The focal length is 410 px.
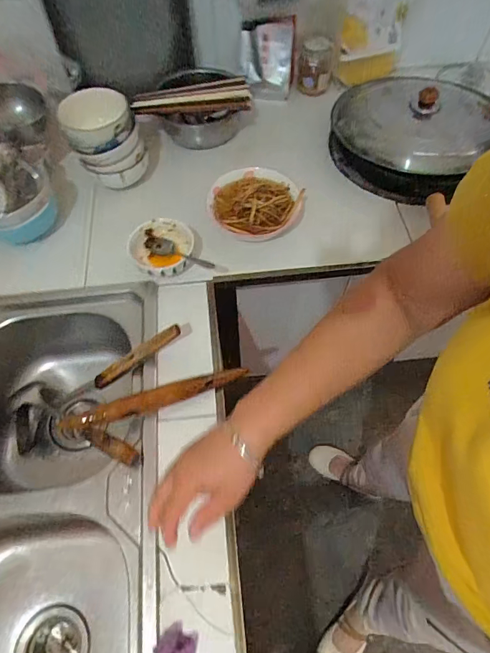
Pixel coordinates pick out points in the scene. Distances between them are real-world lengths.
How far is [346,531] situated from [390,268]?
3.369ft

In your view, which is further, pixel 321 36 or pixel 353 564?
pixel 353 564

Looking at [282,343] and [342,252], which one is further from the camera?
[282,343]

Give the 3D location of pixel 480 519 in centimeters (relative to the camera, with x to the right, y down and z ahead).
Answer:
(16.9, 13.9, 29.1)

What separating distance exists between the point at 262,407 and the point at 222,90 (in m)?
0.723

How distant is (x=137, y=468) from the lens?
0.561 m

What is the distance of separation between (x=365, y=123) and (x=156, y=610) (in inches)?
37.34

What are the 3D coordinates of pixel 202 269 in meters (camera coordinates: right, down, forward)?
(-0.073, -0.097, 0.691)

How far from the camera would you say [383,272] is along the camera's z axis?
391 millimetres

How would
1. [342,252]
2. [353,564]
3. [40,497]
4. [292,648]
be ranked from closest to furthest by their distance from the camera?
[40,497] < [342,252] < [292,648] < [353,564]

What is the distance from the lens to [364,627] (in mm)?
1005

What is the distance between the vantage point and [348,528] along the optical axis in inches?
46.17

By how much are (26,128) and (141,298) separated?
40.7 cm

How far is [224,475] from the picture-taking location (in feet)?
1.283

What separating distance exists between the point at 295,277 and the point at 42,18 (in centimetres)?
74.4

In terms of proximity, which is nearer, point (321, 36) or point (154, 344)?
point (154, 344)

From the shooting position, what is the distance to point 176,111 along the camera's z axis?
2.762ft

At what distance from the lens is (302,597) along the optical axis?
1085mm

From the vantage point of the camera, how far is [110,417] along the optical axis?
56.4 centimetres

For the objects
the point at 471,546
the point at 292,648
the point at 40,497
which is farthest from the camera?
the point at 292,648

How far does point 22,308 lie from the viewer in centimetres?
69.2

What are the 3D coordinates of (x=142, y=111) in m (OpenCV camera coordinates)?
(-0.209, -0.437, 0.827)

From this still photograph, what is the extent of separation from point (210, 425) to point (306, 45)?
82.3cm
